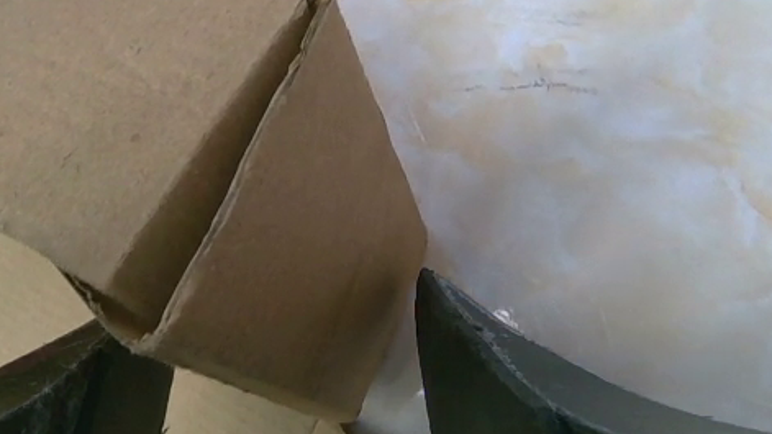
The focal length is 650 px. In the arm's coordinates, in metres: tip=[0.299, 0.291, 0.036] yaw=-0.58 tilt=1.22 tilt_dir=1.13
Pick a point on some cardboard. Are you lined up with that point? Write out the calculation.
Cardboard: pixel (163, 120)
Where the gripper would land if lowered straight down: (298, 290)
Offset right in the image ≈ 0.011 m, ignoring height (the point only appears left of the landing spot because of the viewpoint)
Offset up in the image ≈ 0.007 m
Image right, in the arm's axes = (cos(yaw), sin(yaw)) = (cos(-0.58), sin(-0.58)) = (0.836, -0.548)
Image up, in the arm's axes = (-sin(yaw), cos(yaw)) = (0.548, 0.836)
Move = offset right × image right + offset up × image up = 0.011 × (0.836, -0.548) + 0.007 × (0.548, 0.836) = (0.013, 0.000) m
Goal = tip + move = (0.299, 0.291) + (0.013, 0.000) = (0.312, 0.291) m
Distance to move = √(0.013² + 0.000²) = 0.013 m
Lined up (within 0.02 m)? 0.013 < 0.02, so yes
